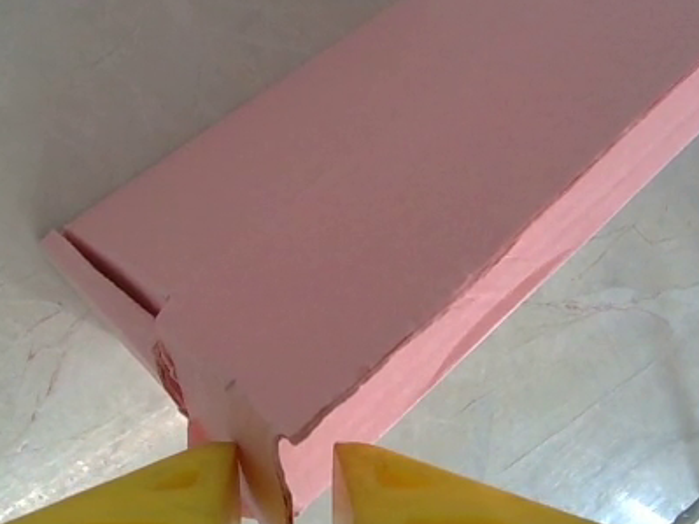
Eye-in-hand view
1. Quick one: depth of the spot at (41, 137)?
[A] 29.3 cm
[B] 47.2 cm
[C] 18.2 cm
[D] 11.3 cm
[C] 18.2 cm
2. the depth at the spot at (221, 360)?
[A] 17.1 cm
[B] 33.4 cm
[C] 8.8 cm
[C] 8.8 cm
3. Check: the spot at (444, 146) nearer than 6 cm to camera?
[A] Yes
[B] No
[B] No
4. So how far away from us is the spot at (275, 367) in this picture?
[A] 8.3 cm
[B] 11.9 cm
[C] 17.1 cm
[A] 8.3 cm
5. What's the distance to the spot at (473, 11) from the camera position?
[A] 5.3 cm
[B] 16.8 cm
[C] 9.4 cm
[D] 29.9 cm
[B] 16.8 cm
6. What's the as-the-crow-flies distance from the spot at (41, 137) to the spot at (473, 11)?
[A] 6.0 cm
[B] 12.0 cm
[B] 12.0 cm
